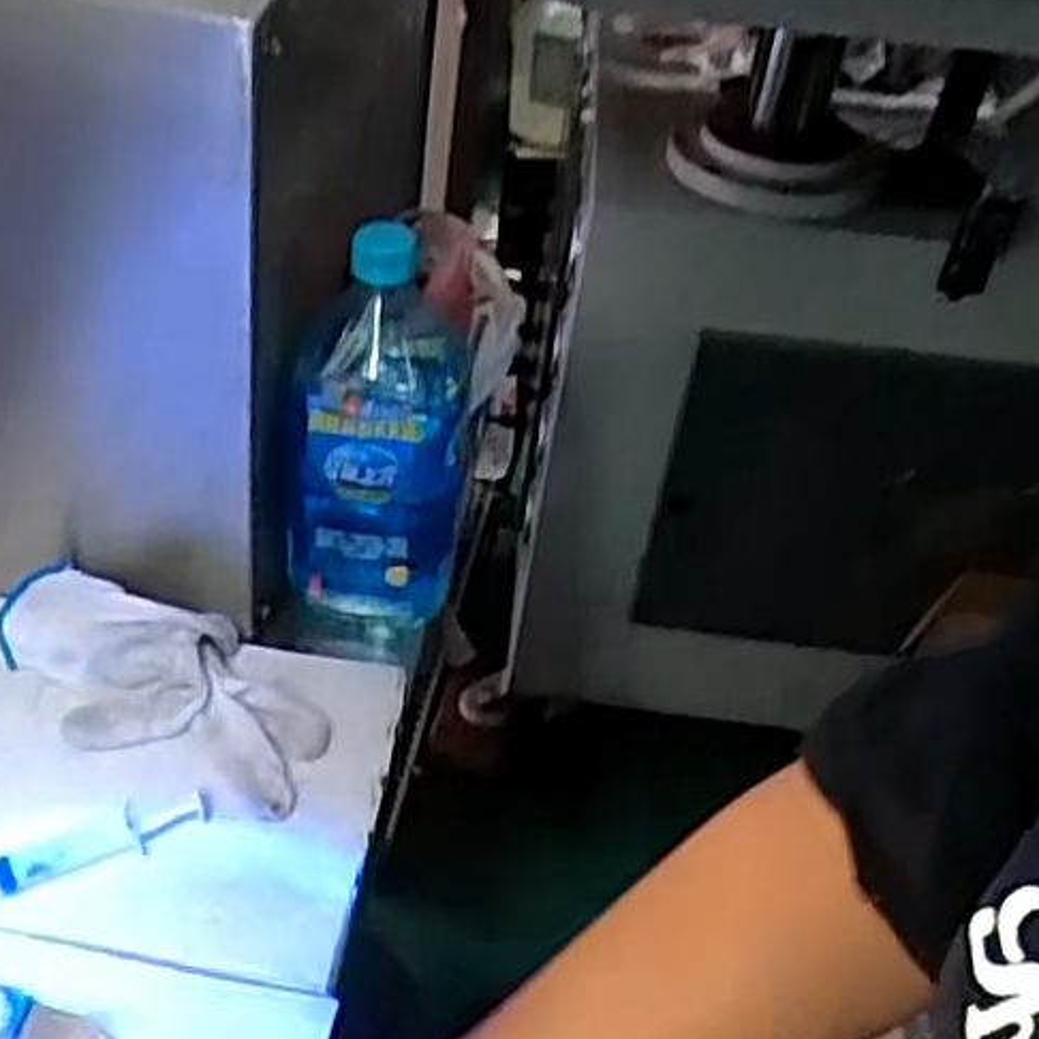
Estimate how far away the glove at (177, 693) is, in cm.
66.3
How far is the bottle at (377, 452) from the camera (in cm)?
69.1
